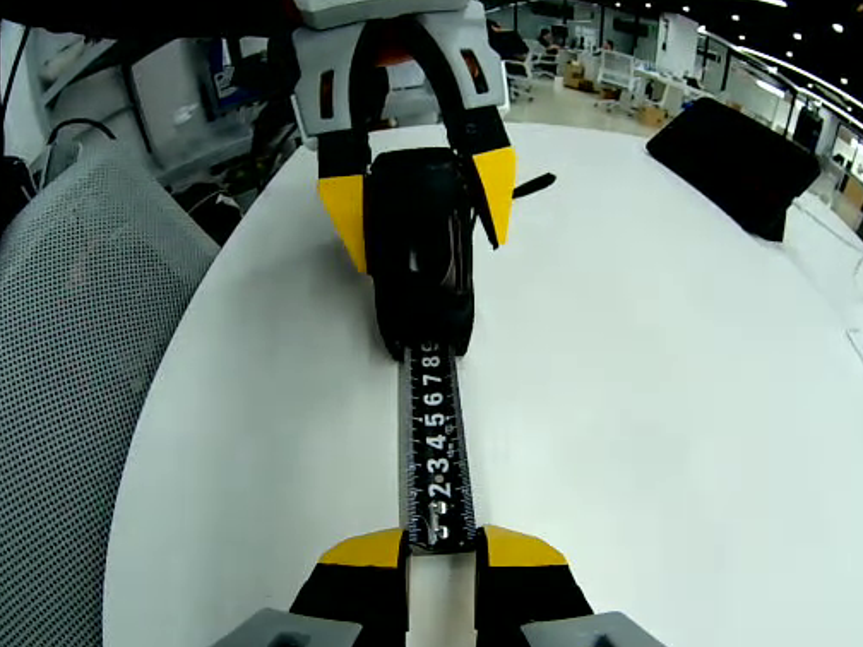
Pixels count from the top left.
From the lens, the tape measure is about 11.7 cm away.
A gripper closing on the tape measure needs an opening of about 2.3 cm.
